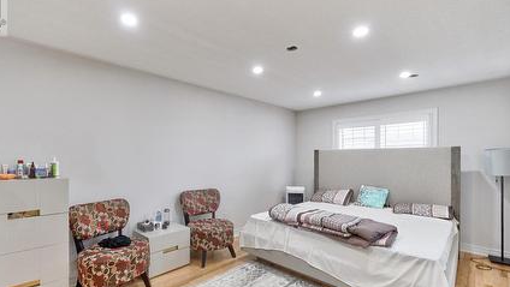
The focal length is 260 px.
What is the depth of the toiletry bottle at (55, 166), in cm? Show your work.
Endpoints: (54, 157), (54, 177)
Actual span ≈ 18.6 cm
Span in pixels = 177 - 157 = 20 px
Depth = focal length × actual span / span in pixels = 260 × 18.6 / 20 = 241.8 cm
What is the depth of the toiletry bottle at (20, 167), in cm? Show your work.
Endpoints: (19, 158), (19, 178)
Actual span ≈ 17.2 cm
Span in pixels = 178 - 158 = 20 px
Depth = focal length × actual span / span in pixels = 260 × 17.2 / 20 = 223.6 cm
